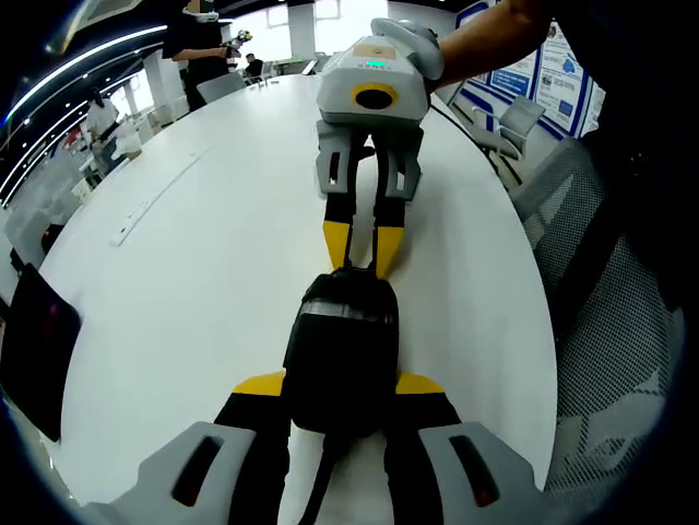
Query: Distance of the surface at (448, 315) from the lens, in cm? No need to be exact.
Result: 18
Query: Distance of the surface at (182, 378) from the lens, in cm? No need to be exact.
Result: 15
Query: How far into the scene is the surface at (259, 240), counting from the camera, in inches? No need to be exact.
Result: 9
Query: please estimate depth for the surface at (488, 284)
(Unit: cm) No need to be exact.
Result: 20
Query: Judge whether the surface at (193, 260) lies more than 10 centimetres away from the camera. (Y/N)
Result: Y.
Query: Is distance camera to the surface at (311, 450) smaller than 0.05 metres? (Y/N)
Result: N.
